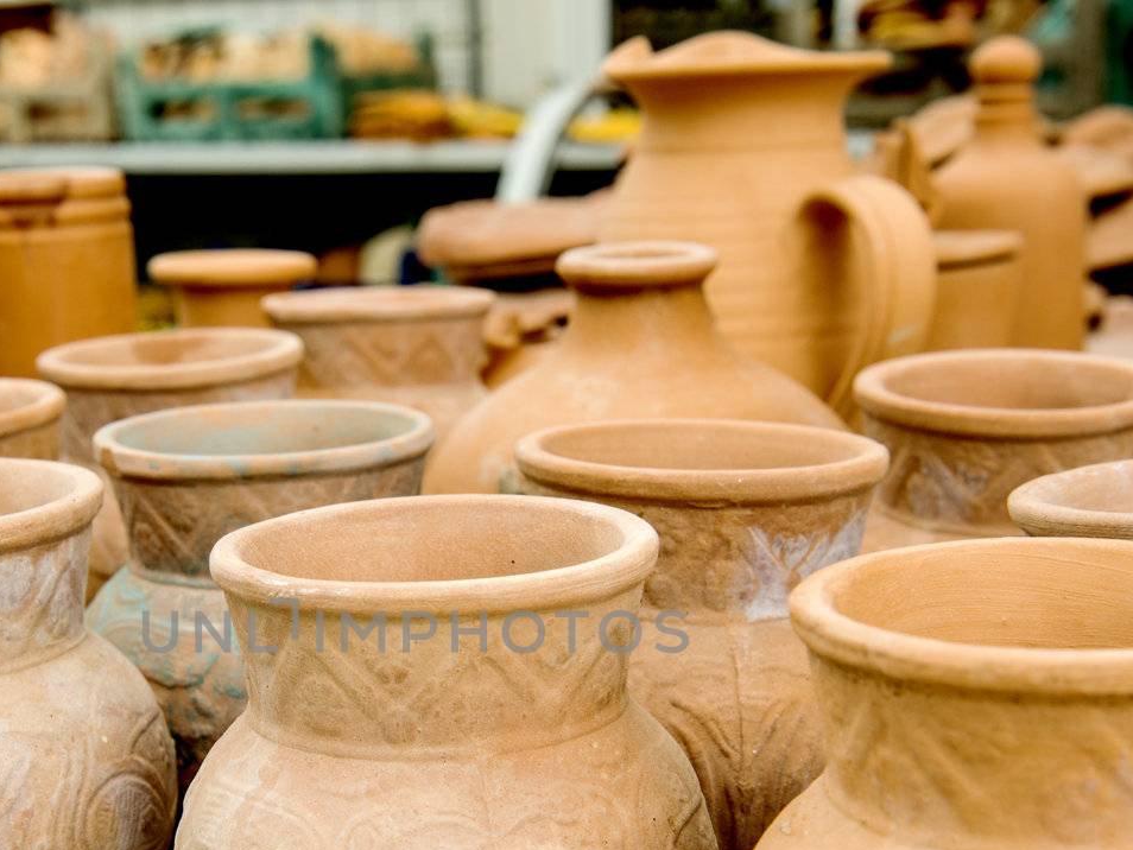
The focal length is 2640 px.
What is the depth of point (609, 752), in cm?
71.1
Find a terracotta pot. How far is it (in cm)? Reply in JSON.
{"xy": [442, 843], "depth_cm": 68.3}
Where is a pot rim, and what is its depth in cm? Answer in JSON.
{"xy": [1065, 663], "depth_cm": 60.4}
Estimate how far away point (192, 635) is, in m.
0.855
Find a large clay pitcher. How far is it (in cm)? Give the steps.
Location: (774, 202)
Opposite edges: (641, 38), (885, 354)
Size in the image = √((885 - 641)² + (354 - 38)²) = 399 px
Actual size ≈ 15.5 cm
Depth = focal length × actual size / size in the image = 2640 × 15.5 / 399 = 102.6 cm
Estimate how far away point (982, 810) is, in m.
0.626
